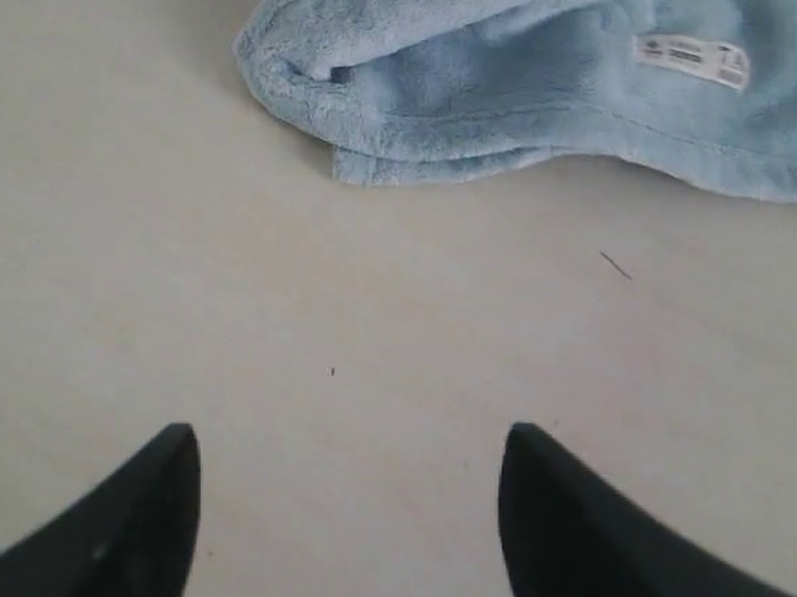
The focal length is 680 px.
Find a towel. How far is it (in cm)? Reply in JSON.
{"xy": [426, 87], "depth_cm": 36.1}
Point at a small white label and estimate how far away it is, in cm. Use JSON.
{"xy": [716, 61], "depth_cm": 34.2}
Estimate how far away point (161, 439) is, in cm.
10.8
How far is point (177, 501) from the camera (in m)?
0.105
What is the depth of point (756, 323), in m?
0.315
